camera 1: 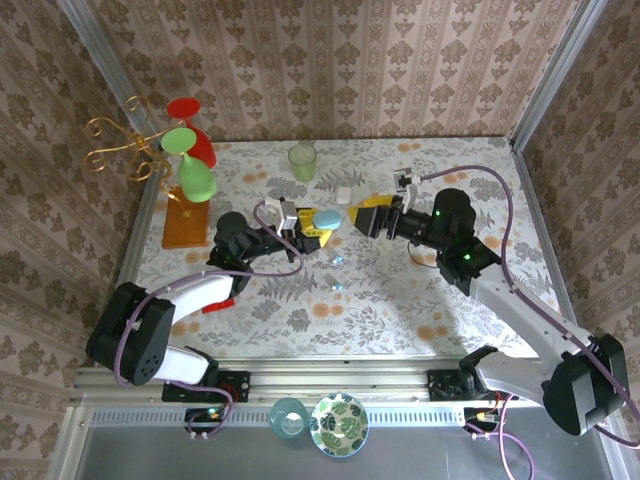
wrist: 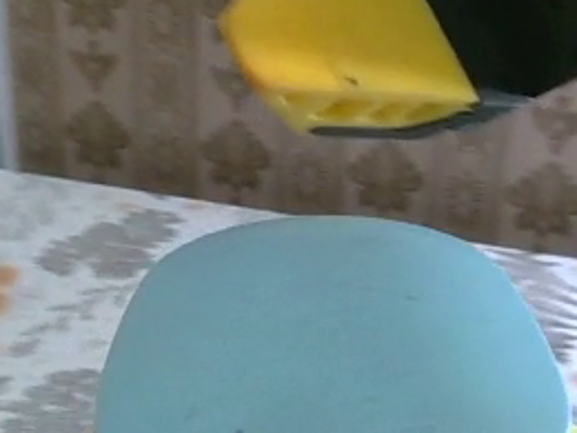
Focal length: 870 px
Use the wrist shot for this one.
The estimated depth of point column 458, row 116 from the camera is 19.8 cm.
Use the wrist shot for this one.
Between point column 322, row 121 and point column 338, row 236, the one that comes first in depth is point column 338, row 236.
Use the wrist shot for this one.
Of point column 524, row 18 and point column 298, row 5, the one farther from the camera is point column 524, row 18.
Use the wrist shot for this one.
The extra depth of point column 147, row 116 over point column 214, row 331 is 73.8 cm.
